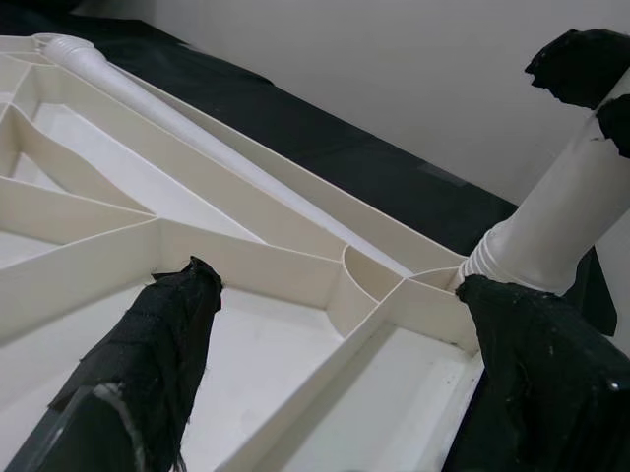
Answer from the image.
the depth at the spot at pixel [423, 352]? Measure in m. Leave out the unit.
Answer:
0.231
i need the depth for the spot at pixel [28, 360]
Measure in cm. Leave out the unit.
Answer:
15.9
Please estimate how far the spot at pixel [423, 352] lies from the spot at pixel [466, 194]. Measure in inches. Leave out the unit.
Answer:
13.4
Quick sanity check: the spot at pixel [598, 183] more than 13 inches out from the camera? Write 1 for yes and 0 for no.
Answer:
0
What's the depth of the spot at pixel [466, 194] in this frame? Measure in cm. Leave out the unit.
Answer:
52.0
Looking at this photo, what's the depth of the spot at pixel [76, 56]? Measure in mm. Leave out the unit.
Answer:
355
